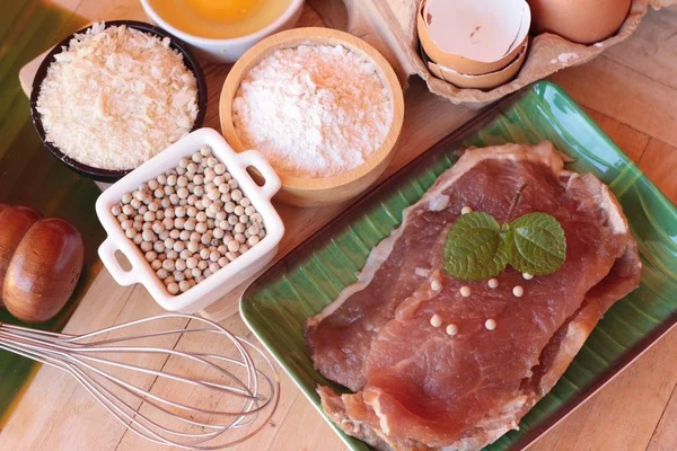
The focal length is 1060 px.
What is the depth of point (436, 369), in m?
0.43
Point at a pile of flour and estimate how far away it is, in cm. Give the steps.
Position in the image: (313, 109)
Edge pixels: (233, 111), (392, 109)
Size in pixels = sqrt((392 - 233)**2 + (111 - 109)**2) = 159 px
Real size ~ 6.7 cm
Distance from the camera = focal length * real size / size in pixels = 1060 * 6.7 / 159 = 44.7 cm
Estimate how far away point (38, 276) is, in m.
0.43
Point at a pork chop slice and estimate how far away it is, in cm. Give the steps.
Position in the image: (419, 241)
Edge pixels: (313, 356), (550, 144)
Size in pixels = sqrt((550 - 313)**2 + (356 - 144)**2) = 318 px
Real size ~ 13.7 cm
Distance from the camera = focal length * real size / size in pixels = 1060 * 13.7 / 318 = 45.7 cm
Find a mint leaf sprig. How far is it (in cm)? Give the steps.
Position in the image: (503, 246)
Edge pixels: (443, 249), (565, 241)
Size in pixels = sqrt((565 - 443)**2 + (249 - 241)**2) = 122 px
Real size ~ 5.0 cm
Distance from the camera = focal length * real size / size in pixels = 1060 * 5.0 / 122 = 43.4 cm
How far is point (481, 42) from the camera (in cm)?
45.5
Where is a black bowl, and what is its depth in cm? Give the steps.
Position in the image: (64, 43)
Edge pixels: (40, 138), (191, 54)
Size in pixels = sqrt((191 - 40)**2 + (138 - 54)**2) = 173 px
Real size ~ 7.2 cm
Distance from the camera = focal length * real size / size in pixels = 1060 * 7.2 / 173 = 44.1 cm
